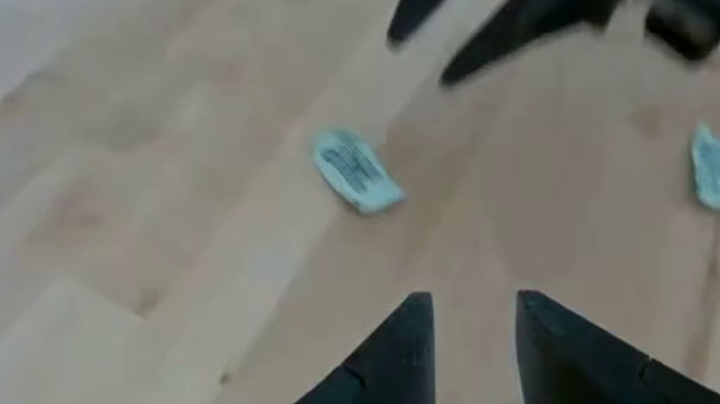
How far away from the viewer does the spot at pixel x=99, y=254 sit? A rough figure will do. 0.27 m
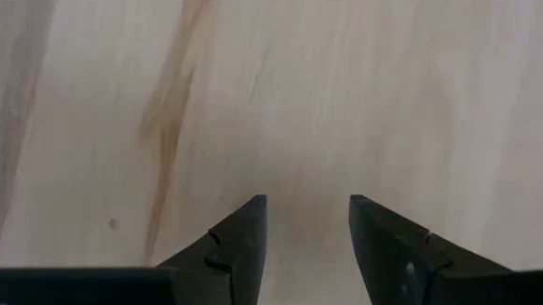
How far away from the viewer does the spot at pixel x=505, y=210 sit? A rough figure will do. 0.13 m
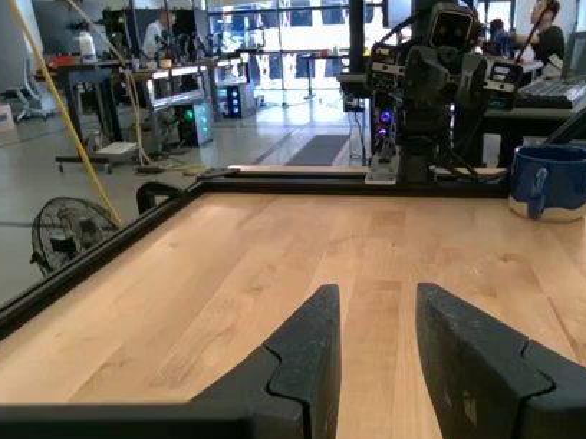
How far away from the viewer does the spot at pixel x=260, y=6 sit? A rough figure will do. 4.69 m
